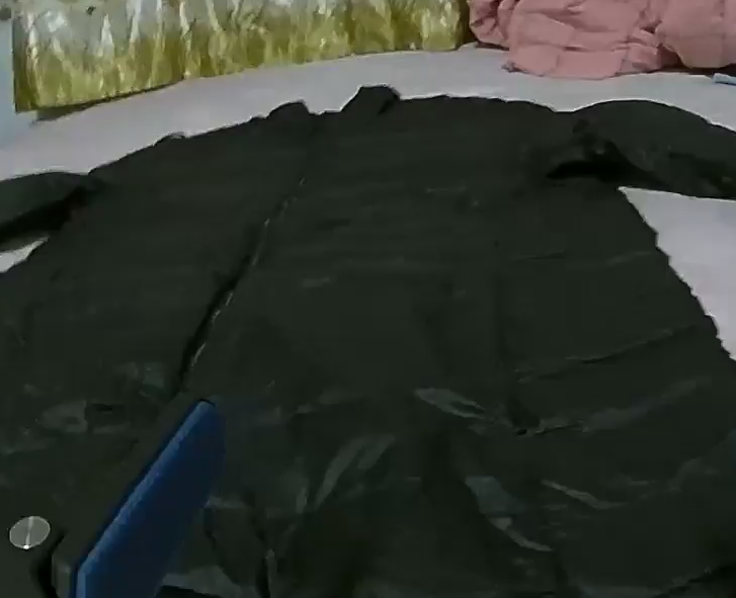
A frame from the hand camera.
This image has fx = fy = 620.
From where the camera sits, does the surface at [60, 492] lie nearer than the surface at [499, 5]?
yes
Compute the depth of the surface at [501, 328] in camera coordinates.
That's 32.0 cm.
Tell me the distance between the camera and the surface at [589, 211].
44.7 cm.
Camera-wise, the surface at [602, 189] or the surface at [674, 100], which is closer?
The surface at [602, 189], by the look of it.
In this image, is the surface at [274, 461] over 10 cm away from the camera?
yes
